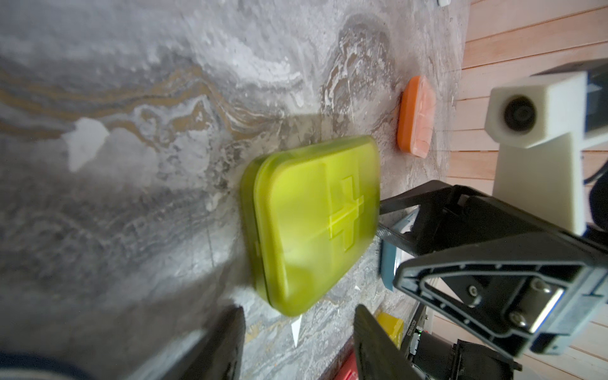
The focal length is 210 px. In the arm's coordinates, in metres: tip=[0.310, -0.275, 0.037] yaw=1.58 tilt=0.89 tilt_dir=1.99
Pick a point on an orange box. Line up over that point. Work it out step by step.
Orange box: pixel (416, 118)
Spot straight below the gripper: (297, 313)
Gap right in the picture ~ 0.167 m
Gap up in the picture ~ 0.099 m
Picture right, in the arm's axes = (cos(yaw), sin(yaw)) = (cos(1.58), sin(1.58)) = (-0.009, 1.000)
Picture up, in the arm's axes = (-sin(yaw), cos(yaw)) = (-1.000, -0.009)
Move = gap right * picture right + gap up * picture up = 0.167 * (-0.009, 1.000) + 0.099 * (-1.000, -0.009) = (-0.101, 0.166) m
Goal = tip + move = (0.310, -0.275) + (-0.101, 0.166) = (0.209, -0.109) m
Length of the move = sqrt((-0.101)**2 + 0.166**2) = 0.194 m
Lined up before moving (within 0.02 m)? 0.194 >= 0.02, so no
